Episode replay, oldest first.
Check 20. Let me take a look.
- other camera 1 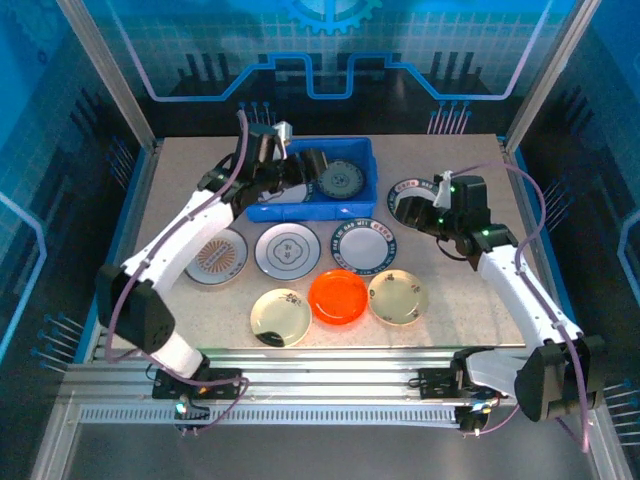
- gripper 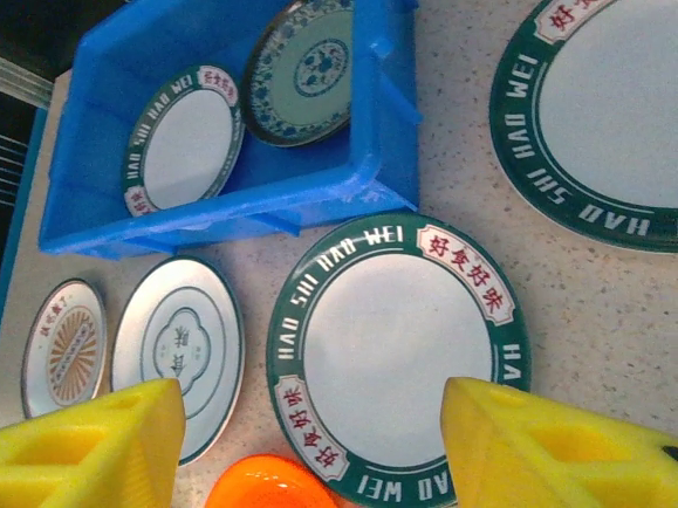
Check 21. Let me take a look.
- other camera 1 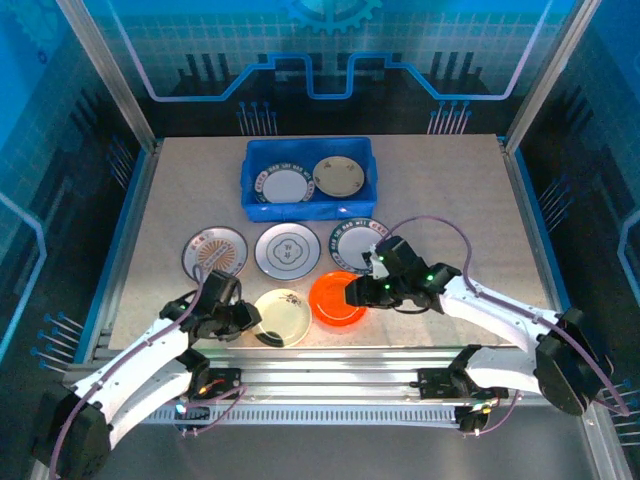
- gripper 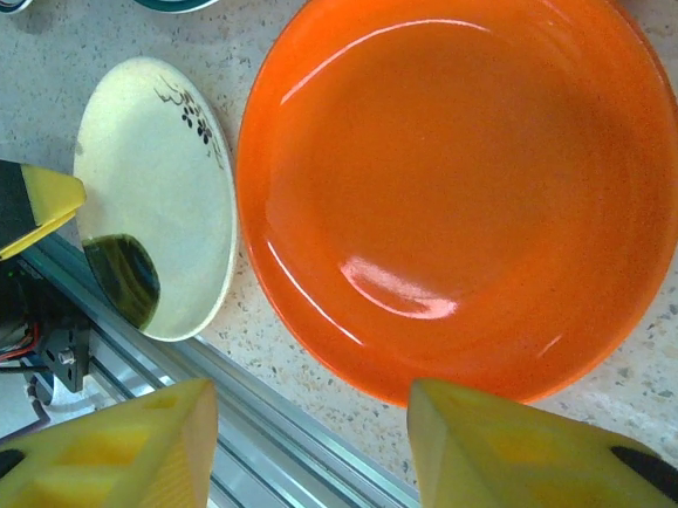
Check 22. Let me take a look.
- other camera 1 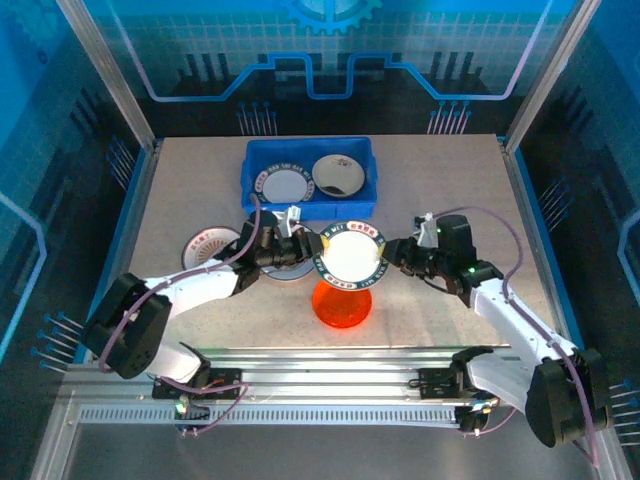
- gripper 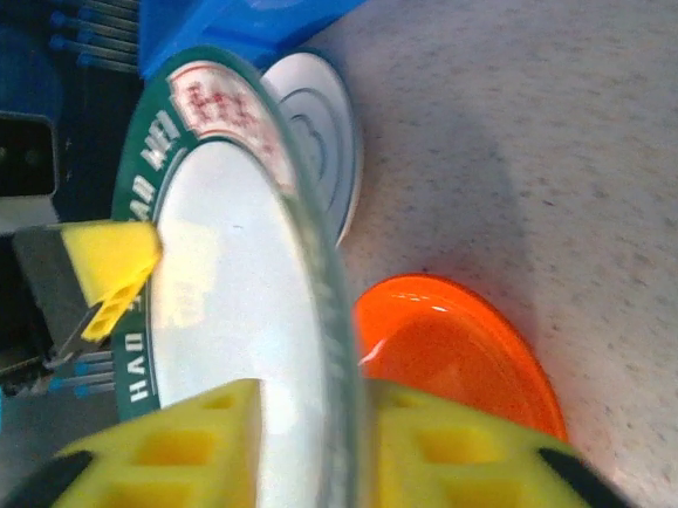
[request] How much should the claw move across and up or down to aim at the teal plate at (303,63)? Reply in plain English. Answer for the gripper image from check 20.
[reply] Centering the claw on the teal plate at (303,63) means moving it 0.004 meters to the left and 0.028 meters up.
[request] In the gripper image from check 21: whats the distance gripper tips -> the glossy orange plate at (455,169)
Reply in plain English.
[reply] The Euclidean distance from the gripper fingertips to the glossy orange plate at (455,169) is 0.095 meters.
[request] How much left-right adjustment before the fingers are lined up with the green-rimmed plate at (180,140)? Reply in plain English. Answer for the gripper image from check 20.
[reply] The arm's lateral step to align the jaws with the green-rimmed plate at (180,140) is 0.133 meters to the left.
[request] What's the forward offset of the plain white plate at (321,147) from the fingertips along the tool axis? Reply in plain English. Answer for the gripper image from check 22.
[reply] Along where the gripper points, the separation between its tips and the plain white plate at (321,147) is 0.258 meters.
